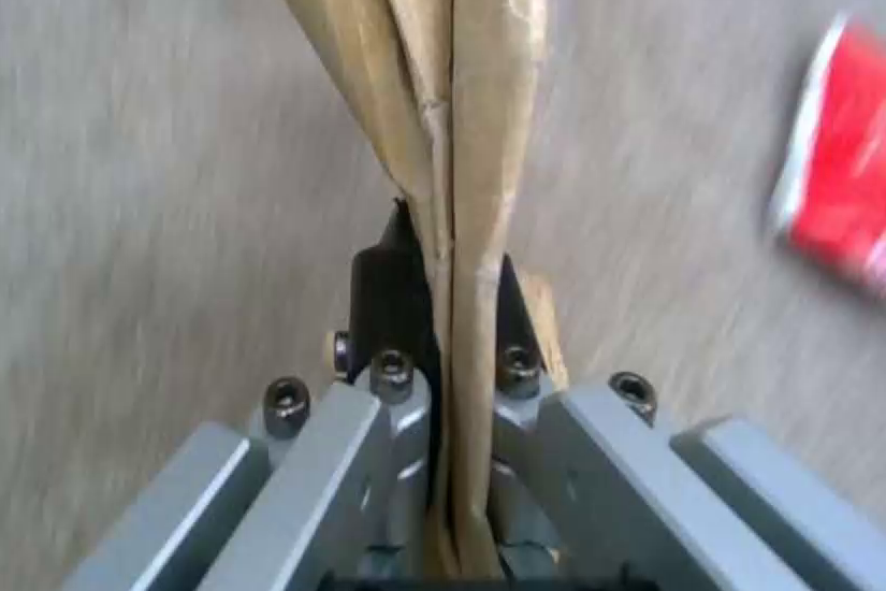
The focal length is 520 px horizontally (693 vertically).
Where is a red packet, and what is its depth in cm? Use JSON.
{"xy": [840, 175], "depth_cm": 24.0}
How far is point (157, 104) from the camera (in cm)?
16.4
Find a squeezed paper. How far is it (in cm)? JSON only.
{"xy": [453, 120], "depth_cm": 9.4}
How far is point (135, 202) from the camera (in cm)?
15.2
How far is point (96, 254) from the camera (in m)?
0.143
